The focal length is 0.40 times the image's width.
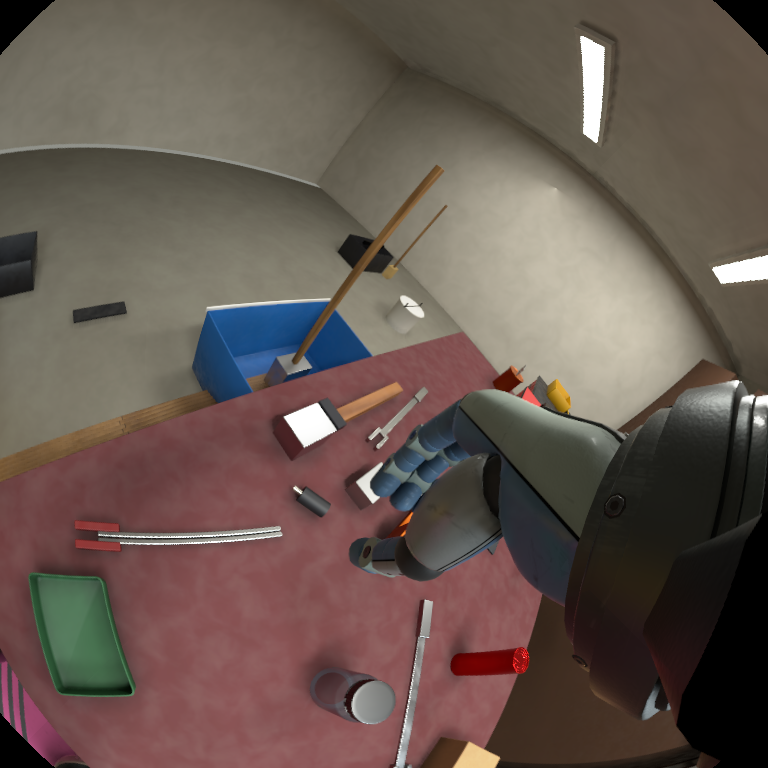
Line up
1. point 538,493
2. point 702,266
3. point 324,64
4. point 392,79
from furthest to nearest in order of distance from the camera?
point 392,79 > point 324,64 > point 702,266 > point 538,493

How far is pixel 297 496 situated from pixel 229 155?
5.603 metres

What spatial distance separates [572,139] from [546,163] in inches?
29.70

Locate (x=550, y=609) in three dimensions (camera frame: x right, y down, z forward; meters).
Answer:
(1.290, 1.747, 1.655)

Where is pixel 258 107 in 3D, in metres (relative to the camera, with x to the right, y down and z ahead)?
(-1.991, -4.385, 3.119)

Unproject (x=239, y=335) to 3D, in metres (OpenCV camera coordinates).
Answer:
(-0.791, -0.265, 1.527)

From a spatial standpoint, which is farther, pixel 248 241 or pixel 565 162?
pixel 565 162

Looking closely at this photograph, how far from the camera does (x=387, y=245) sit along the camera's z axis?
4.983 metres

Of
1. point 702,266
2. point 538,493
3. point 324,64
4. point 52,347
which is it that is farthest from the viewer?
point 324,64

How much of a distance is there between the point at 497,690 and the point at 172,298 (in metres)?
2.421

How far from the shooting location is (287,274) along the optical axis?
2.583 metres

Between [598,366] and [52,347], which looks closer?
[52,347]

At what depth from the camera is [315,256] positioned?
3155 millimetres

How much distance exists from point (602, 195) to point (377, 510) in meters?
4.840

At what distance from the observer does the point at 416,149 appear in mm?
4180

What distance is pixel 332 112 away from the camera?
3988mm

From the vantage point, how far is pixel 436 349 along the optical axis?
1413 mm

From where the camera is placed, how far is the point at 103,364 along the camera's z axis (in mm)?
1071

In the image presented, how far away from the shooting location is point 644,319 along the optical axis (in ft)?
10.111

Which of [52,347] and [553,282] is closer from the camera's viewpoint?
[52,347]

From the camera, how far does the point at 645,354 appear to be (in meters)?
3.175

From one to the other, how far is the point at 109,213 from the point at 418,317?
3.180 m

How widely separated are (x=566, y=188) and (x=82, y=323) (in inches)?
211.68
